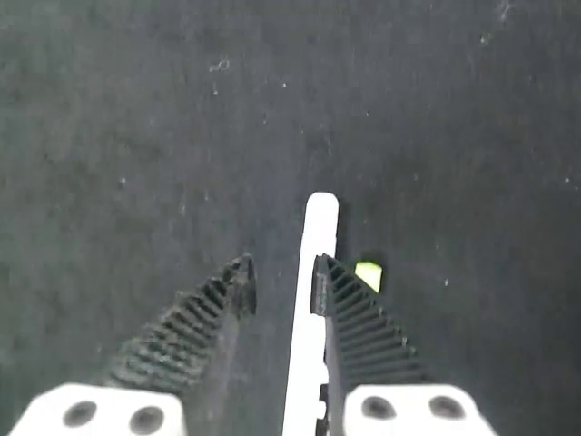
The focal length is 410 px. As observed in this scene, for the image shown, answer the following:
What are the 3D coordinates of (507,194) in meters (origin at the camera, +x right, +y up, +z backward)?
(0.078, 0.006, -0.146)

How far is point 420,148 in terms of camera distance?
0.481ft

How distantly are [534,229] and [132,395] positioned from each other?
139 millimetres

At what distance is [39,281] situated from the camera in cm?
16.5

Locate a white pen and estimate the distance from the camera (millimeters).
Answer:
[319, 237], 150 millimeters

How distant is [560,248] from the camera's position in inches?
5.79

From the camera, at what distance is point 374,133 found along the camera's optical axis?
0.147 m

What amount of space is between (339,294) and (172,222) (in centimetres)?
7.7

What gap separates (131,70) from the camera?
0.494ft

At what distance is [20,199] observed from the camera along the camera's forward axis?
0.527ft

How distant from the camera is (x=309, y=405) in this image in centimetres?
15.3

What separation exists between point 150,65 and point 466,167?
0.119 meters

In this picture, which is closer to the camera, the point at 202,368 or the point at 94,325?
the point at 202,368

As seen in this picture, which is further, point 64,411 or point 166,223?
point 166,223

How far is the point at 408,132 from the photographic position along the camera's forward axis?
0.146 m

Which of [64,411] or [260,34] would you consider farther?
[260,34]

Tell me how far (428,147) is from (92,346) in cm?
15.2

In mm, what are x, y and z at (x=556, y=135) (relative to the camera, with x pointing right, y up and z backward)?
(94, 27, -142)
